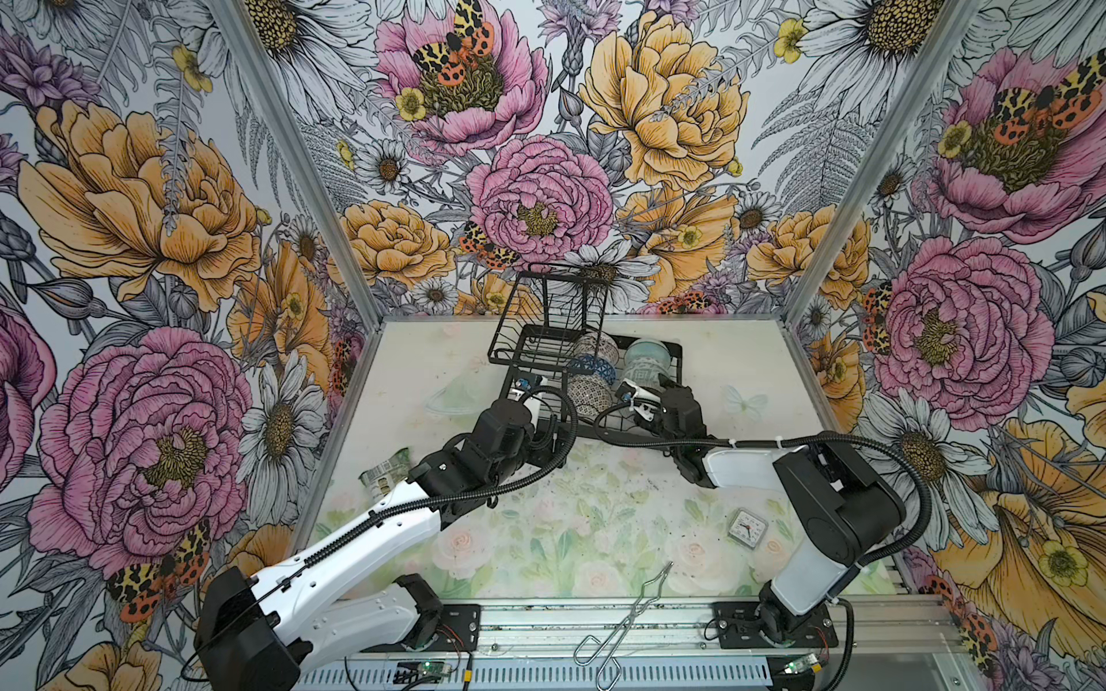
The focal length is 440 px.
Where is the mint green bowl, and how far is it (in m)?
(647, 349), 1.070 m
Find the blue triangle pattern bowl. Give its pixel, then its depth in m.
(603, 369), 1.071 m
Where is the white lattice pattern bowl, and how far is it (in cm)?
(601, 346), 111.8 cm
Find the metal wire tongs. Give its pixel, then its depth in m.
(590, 650), 0.735 m
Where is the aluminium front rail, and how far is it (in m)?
(678, 646), 0.747 m
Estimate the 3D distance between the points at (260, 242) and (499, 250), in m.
0.502
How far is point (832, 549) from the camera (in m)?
0.492
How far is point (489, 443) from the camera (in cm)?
55.3
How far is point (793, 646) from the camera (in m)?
0.731
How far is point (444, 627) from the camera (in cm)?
74.6
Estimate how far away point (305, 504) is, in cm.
94.3
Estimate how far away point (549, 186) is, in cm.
98.2
